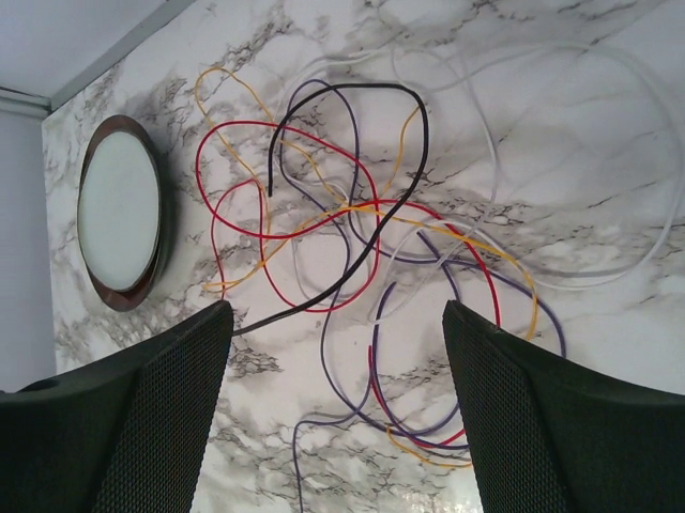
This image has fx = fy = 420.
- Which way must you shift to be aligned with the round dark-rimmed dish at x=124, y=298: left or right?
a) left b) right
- a)
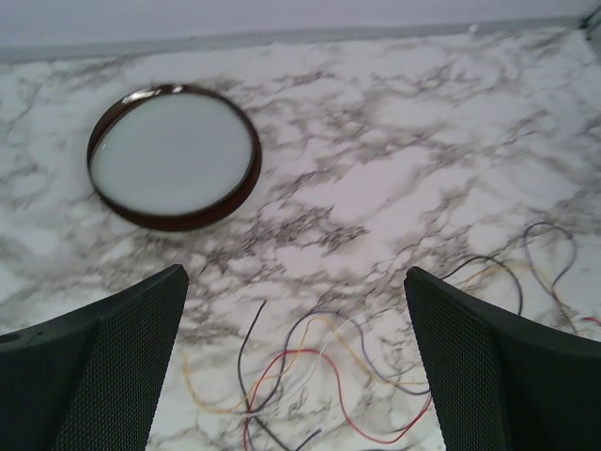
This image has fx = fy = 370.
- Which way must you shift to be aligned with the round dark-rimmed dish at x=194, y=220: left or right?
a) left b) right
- a)
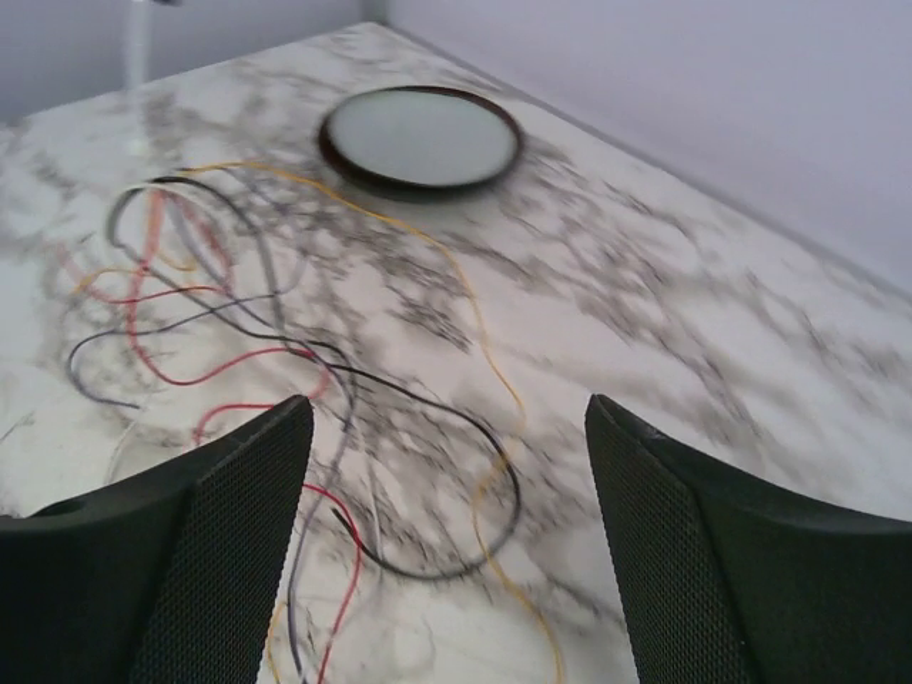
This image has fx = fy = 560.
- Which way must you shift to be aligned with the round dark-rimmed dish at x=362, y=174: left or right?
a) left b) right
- a)
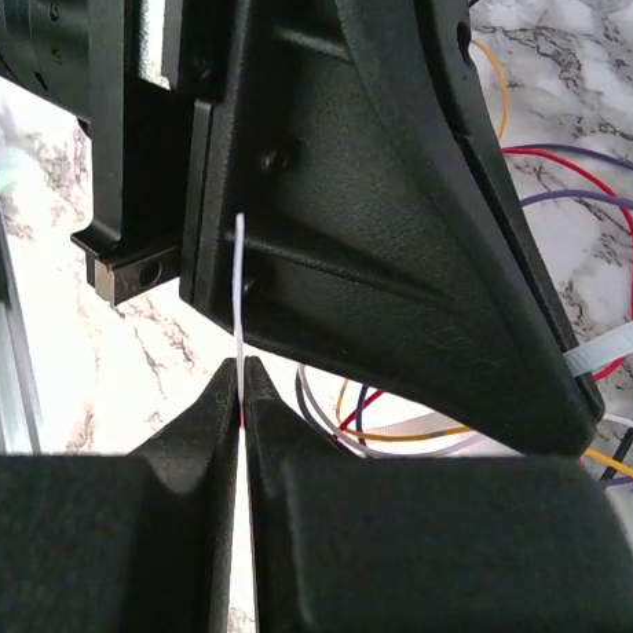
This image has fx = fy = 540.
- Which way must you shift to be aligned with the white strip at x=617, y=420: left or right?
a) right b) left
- a)
